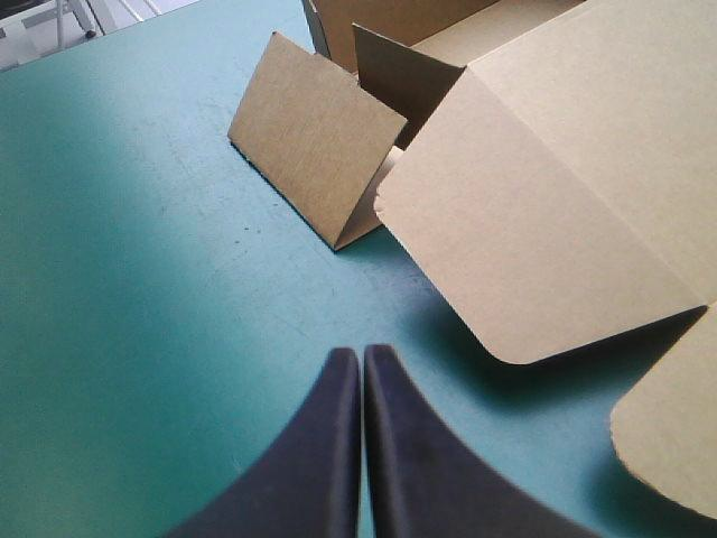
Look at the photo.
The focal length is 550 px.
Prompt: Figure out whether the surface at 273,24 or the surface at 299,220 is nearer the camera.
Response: the surface at 299,220

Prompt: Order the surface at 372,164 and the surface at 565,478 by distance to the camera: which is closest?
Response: the surface at 565,478

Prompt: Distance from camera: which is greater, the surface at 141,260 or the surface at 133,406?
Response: the surface at 141,260

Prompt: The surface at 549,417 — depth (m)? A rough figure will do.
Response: 0.28 meters

